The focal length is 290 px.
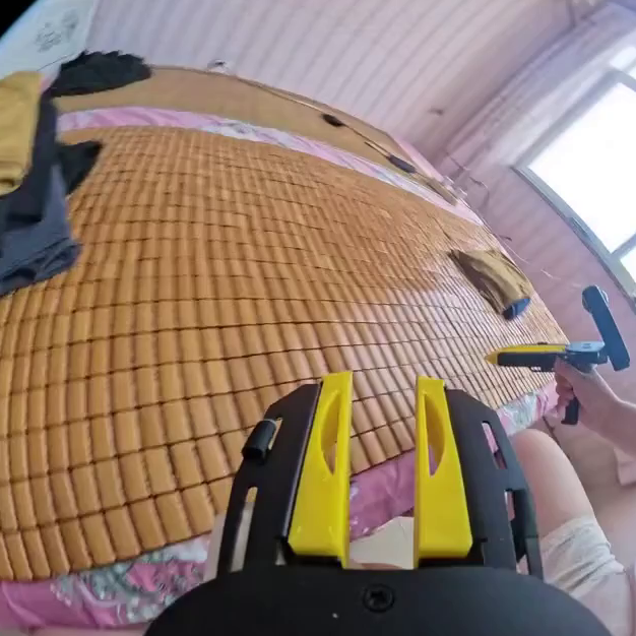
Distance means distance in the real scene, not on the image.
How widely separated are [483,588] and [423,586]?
12 mm

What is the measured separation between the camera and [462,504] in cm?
5.4

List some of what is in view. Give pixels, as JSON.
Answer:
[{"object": "mat", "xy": [203, 282]}, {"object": "brown long sleeve", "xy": [493, 274]}]

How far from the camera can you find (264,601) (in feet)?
0.125

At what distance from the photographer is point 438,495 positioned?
58 millimetres

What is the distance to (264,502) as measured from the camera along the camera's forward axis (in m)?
0.065

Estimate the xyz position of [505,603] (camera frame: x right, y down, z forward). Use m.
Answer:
(0.032, 0.053, 0.027)

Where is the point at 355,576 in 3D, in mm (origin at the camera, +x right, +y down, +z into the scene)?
(4, 50, 41)

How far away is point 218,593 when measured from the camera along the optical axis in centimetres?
4.0

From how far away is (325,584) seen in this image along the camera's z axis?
40mm

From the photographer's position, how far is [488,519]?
49 mm

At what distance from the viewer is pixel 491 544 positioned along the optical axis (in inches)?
1.68
